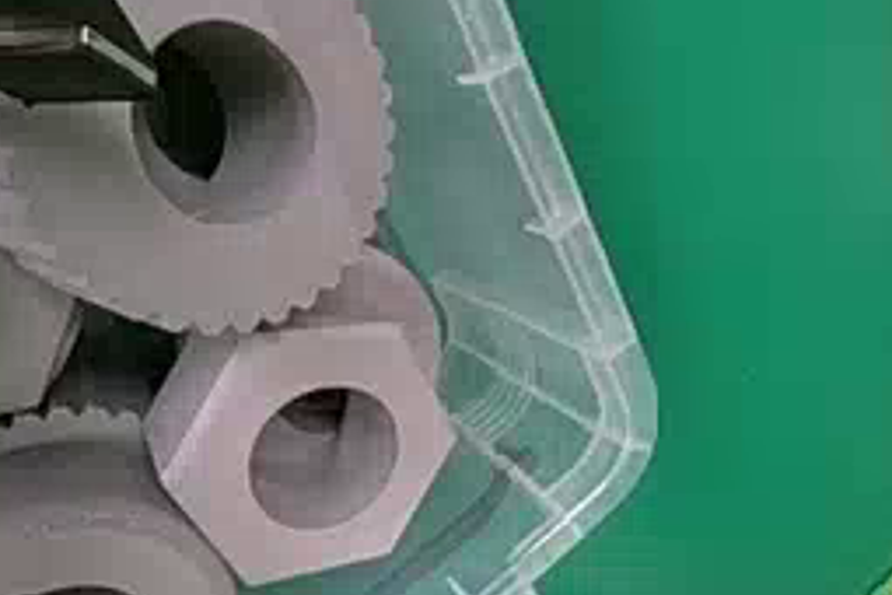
Is the pixel column number of the toothed gear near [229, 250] lower than that of the image's centre column? -> Yes.
Is the right half of the image free of the gray hex nut near [299, 495]? -> Yes.
